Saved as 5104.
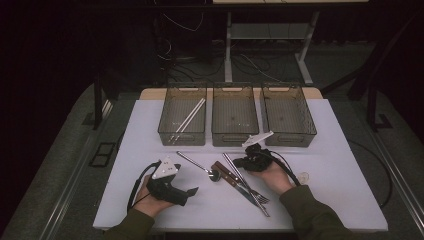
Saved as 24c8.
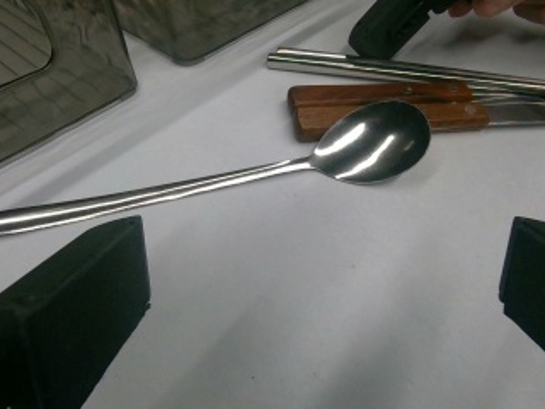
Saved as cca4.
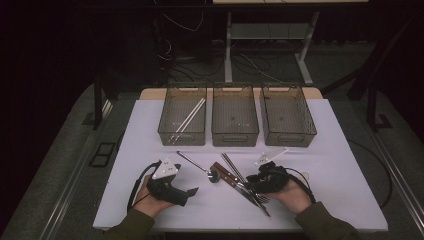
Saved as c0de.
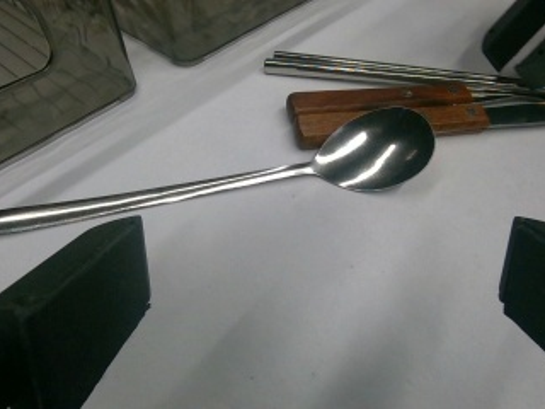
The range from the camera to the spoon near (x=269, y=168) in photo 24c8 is 17cm.
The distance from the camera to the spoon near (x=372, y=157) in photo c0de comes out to 16cm.
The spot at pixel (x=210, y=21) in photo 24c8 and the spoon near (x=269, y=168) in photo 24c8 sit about 10cm from each other.
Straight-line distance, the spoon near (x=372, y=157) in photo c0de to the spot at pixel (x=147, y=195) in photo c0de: 10cm.
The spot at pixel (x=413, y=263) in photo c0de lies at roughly 14cm from the camera.
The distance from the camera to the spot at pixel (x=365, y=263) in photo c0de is 14cm.
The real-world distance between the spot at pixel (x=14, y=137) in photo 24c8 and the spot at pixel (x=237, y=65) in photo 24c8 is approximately 12cm.
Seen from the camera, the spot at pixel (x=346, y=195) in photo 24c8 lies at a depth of 16cm.
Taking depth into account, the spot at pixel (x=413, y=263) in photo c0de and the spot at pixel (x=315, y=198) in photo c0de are 5cm apart.
